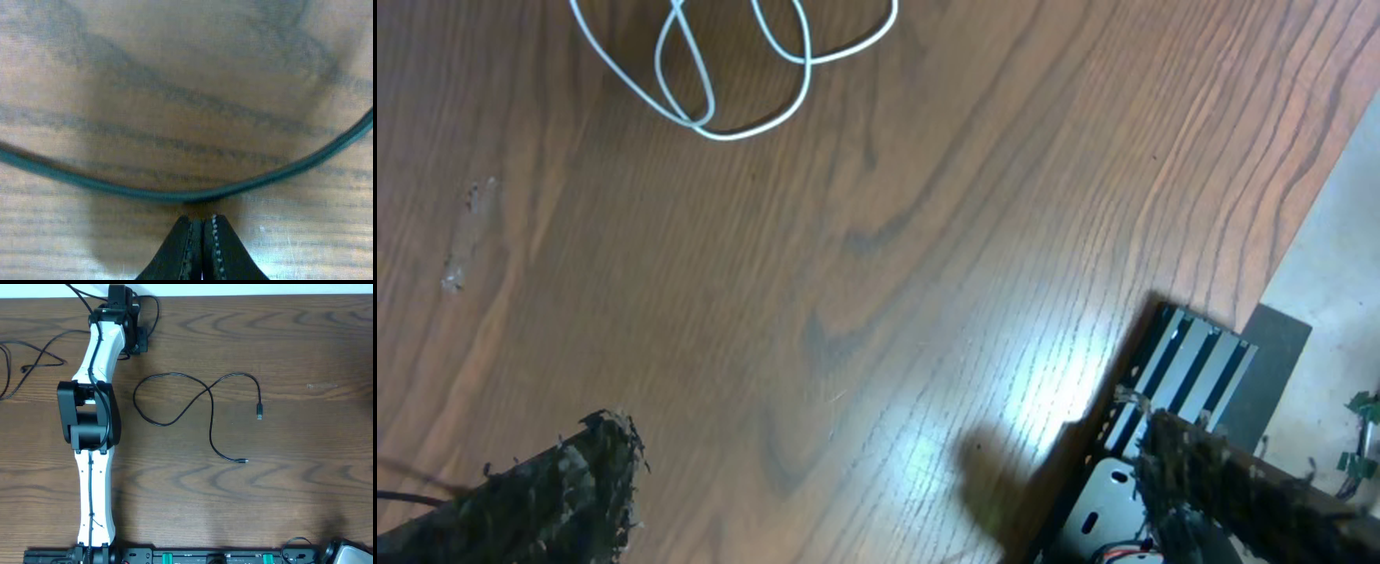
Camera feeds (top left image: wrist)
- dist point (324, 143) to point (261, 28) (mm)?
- 50 mm.
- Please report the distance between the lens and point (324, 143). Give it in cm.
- 9 cm.
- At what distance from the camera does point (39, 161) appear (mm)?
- 100 mm.
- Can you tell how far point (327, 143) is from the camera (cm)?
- 9 cm.
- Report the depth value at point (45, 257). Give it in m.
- 0.10 m.
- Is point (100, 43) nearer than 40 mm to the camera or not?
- No.
